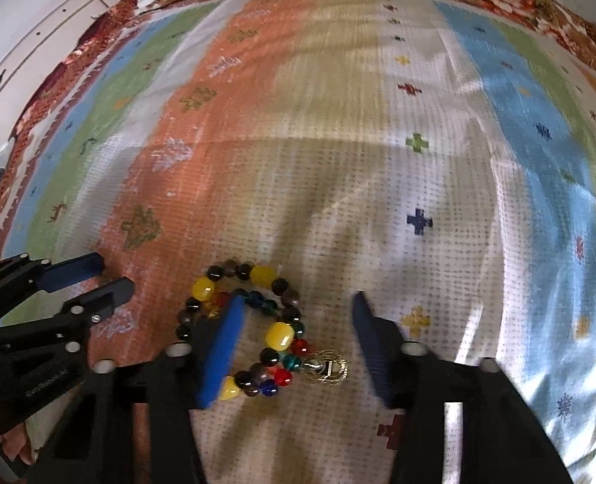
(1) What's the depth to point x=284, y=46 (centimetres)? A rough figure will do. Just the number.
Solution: 23
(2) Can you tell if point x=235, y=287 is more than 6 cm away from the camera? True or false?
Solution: true
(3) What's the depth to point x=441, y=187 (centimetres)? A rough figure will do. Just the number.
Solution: 14
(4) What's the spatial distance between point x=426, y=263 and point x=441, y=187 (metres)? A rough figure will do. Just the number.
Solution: 0.05
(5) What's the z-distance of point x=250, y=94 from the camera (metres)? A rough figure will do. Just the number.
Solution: 0.20
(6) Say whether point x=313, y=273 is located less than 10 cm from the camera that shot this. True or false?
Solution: false
